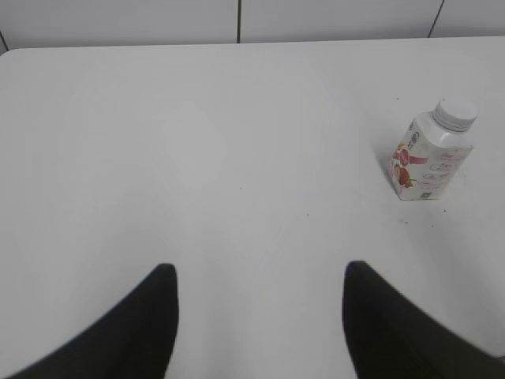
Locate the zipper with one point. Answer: no zipper in this image
Does the end effector have to travel left to line up with the cap @ (x=455, y=114)? (Y/N) Answer: N
